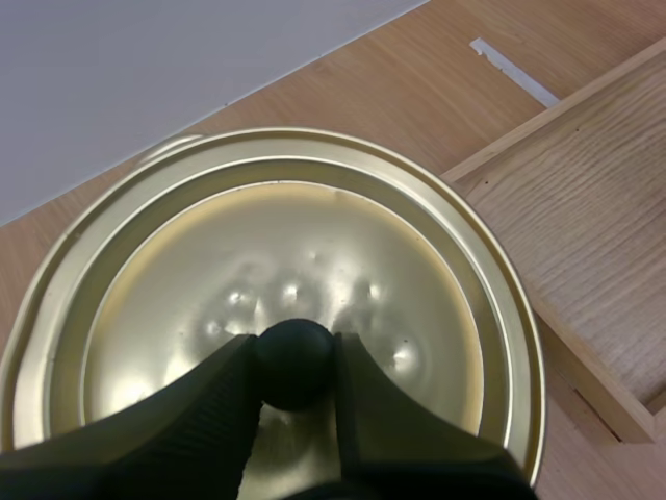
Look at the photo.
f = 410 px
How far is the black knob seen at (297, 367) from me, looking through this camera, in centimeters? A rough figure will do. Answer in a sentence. In camera coordinates, the black knob seen at (297, 367) has a depth of 11 cm.
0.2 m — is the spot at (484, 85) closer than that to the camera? no
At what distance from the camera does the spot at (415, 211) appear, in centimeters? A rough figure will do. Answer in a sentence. The camera sees the spot at (415, 211) at a depth of 16 cm.
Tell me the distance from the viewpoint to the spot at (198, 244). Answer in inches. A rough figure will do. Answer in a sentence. The depth of the spot at (198, 244) is 6 in.
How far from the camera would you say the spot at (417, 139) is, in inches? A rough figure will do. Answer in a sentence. The spot at (417, 139) lies at roughly 11 in from the camera.
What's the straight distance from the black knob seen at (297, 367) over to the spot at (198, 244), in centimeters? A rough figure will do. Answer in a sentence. The Euclidean distance from the black knob seen at (297, 367) to the spot at (198, 244) measures 6 cm.
